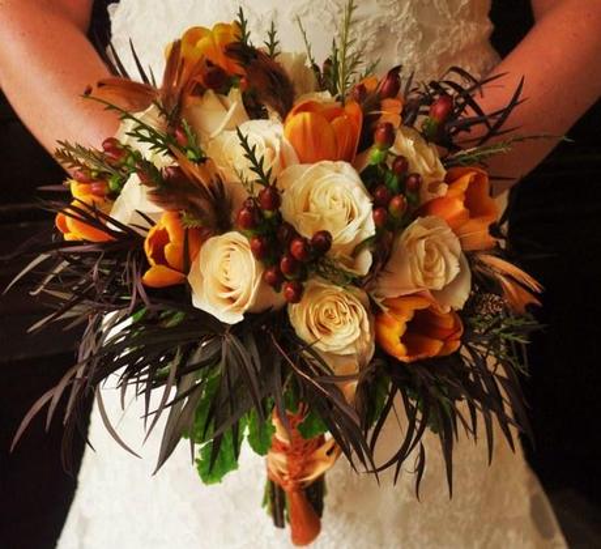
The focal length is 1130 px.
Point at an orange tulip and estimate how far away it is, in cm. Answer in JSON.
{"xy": [417, 328], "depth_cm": 75.5}
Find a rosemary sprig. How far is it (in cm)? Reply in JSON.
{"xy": [486, 150], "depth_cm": 75.8}
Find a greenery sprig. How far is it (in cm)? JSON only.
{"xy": [255, 161], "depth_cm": 70.1}
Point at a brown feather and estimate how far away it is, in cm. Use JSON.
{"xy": [264, 77], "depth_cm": 76.8}
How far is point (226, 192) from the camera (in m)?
0.734
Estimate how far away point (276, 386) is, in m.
0.726
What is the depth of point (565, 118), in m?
0.989
